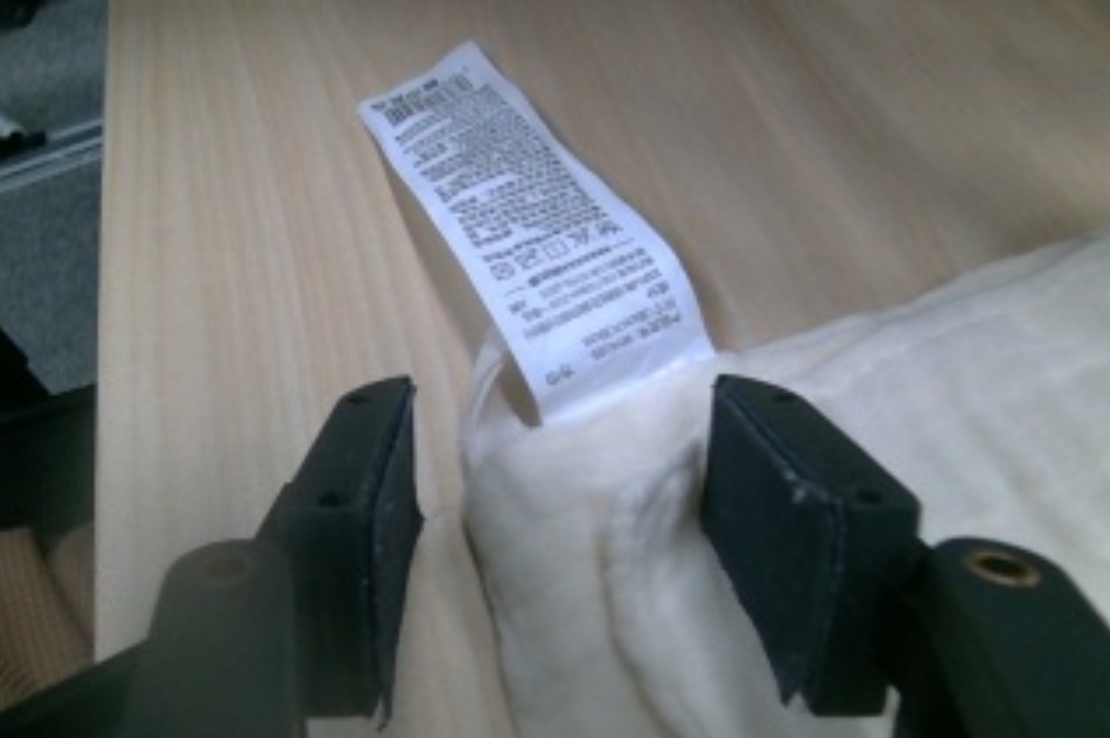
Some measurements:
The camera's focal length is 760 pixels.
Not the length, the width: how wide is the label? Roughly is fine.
About 3 centimetres across.
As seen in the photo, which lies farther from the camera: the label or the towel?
It's the label.
